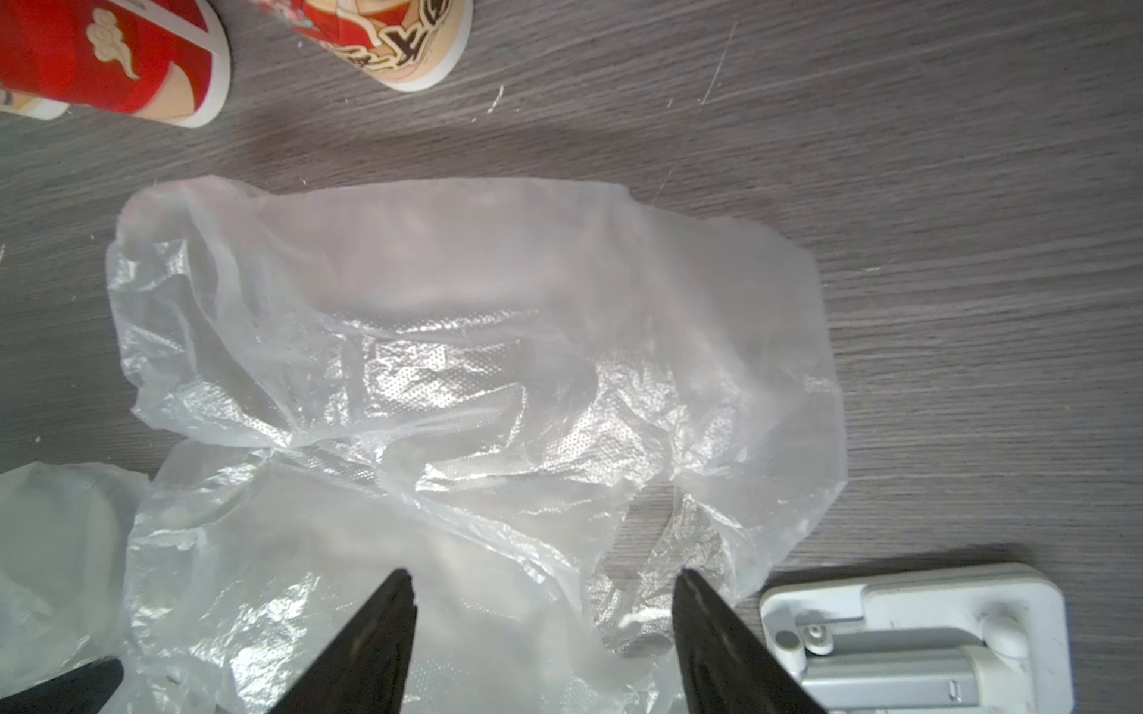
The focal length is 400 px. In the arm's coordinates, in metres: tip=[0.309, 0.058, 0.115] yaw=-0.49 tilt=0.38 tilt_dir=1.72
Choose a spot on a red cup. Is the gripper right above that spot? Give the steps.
Red cup: pixel (137, 58)
Spot straight below the gripper: (602, 435)
Offset right in the picture ≈ -0.193 m
Offset up in the picture ≈ 0.153 m
Picture right, in the arm's axes = (cos(yaw), sin(yaw)) = (cos(-0.49), sin(-0.49)) = (0.882, -0.471)
Picture up, in the arm's axes = (-sin(yaw), cos(yaw)) = (0.471, 0.882)
Move = offset right * picture right + offset up * picture up = -0.193 * (0.882, -0.471) + 0.153 * (0.471, 0.882) = (-0.098, 0.226) m
New position = tip + move = (0.309, 0.058) + (-0.098, 0.226) = (0.211, 0.284) m
Distance to move = sqrt((-0.098)^2 + 0.226^2) = 0.246 m
Lined up (within 0.02 m)? 0.246 >= 0.02, so no
